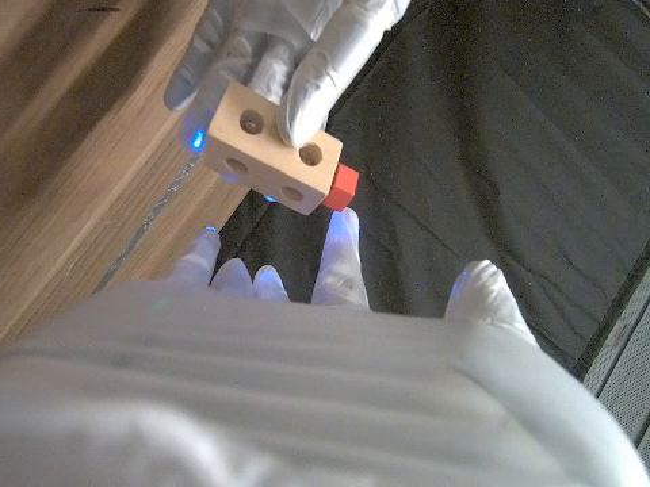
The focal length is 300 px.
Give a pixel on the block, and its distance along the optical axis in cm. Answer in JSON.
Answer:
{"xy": [272, 149], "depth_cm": 15.2}

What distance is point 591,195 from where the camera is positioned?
75.2 centimetres

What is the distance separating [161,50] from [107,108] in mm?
62

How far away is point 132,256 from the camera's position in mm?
381

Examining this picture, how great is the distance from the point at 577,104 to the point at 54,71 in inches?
39.05

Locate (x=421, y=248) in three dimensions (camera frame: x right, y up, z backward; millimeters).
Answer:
(216, -11, -692)

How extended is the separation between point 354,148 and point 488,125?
324mm

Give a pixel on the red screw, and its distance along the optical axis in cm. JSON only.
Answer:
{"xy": [337, 188], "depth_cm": 16.8}

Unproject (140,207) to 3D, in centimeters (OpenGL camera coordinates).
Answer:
(-21.2, 3.8, -33.5)

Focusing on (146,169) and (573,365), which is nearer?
(146,169)

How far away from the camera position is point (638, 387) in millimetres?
1237

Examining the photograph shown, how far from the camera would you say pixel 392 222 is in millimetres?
689

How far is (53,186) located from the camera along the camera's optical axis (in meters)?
0.221

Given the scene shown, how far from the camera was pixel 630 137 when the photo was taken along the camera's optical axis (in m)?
0.777

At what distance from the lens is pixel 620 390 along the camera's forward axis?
4.041ft

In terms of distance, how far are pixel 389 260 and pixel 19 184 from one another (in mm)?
602

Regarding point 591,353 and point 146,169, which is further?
point 591,353

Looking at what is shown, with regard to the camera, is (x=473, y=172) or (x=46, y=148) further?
(x=473, y=172)

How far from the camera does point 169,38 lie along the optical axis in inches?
9.49
